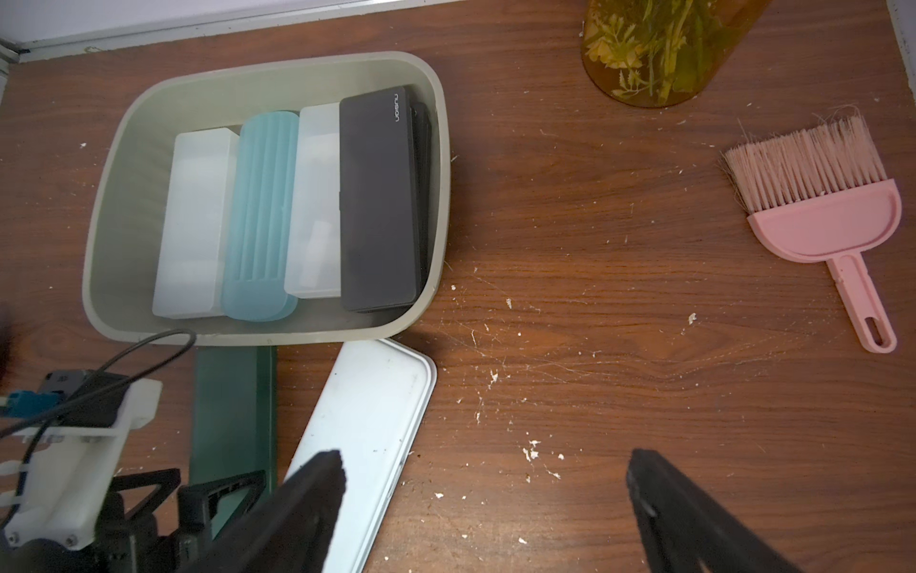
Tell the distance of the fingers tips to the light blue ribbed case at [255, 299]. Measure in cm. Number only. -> 31.8
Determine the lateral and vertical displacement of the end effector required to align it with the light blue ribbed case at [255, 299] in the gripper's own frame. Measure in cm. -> 21.8 to the left and 6.7 down
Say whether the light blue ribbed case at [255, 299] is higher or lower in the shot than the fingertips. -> higher
